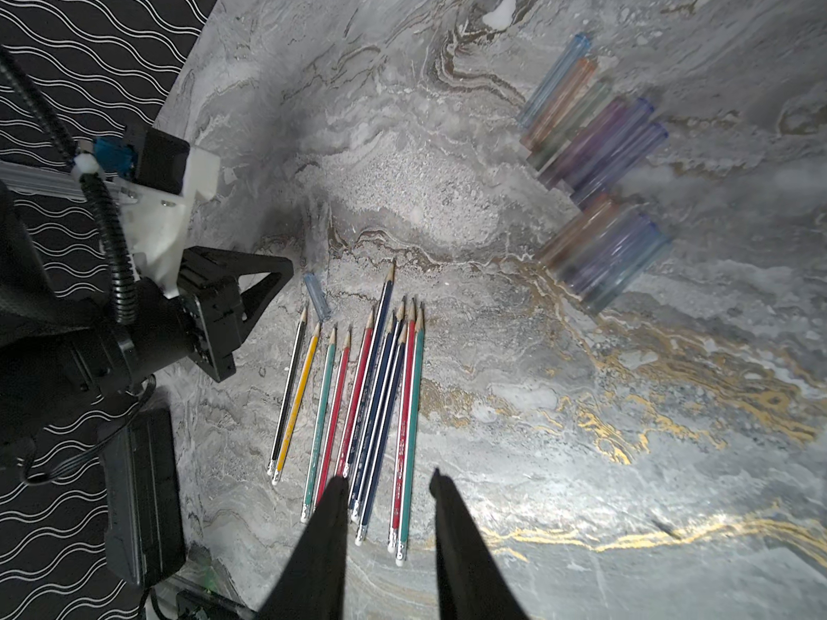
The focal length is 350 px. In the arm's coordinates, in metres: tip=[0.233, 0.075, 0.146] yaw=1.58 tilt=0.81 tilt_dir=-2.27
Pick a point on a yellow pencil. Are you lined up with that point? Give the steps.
Yellow pencil: pixel (314, 339)
Going straight down, the gripper lands at: (549, 398)
Offset right in the image: about -0.212 m
Offset up in the image: about 0.019 m
Image right, in the arm's axes = (cos(yaw), sin(yaw)) = (cos(1.58), sin(1.58)) = (-0.009, 1.000)
Image up, in the arm's axes = (-sin(yaw), cos(yaw)) = (-1.000, -0.009)
Move = offset right * image right + offset up * image up = -0.212 * (-0.009, 1.000) + 0.019 * (-1.000, -0.009) = (-0.017, -0.212) m
Target = tip + move = (0.233, 0.075) + (-0.017, -0.212) = (0.216, -0.137) m
Length of the move = sqrt((-0.017)^2 + (-0.212)^2) = 0.213 m
Lined up (within 0.02 m)? 0.213 >= 0.02, so no
